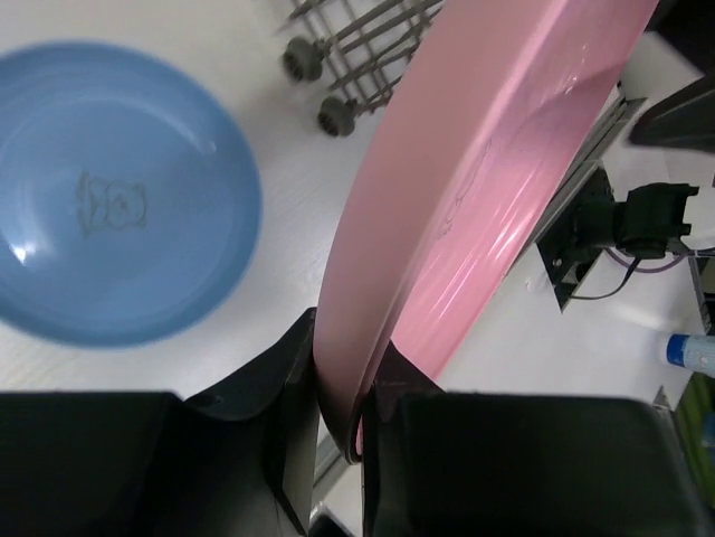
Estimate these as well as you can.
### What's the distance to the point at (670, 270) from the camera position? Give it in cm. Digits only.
84.8

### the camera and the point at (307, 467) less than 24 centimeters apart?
Yes.

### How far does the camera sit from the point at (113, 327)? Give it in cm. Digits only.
30.8

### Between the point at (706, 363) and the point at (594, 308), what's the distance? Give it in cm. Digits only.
32.6

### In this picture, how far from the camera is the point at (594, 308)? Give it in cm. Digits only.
68.8

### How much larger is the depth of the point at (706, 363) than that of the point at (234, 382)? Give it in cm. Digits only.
72.7

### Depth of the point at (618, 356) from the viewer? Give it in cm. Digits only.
75.1

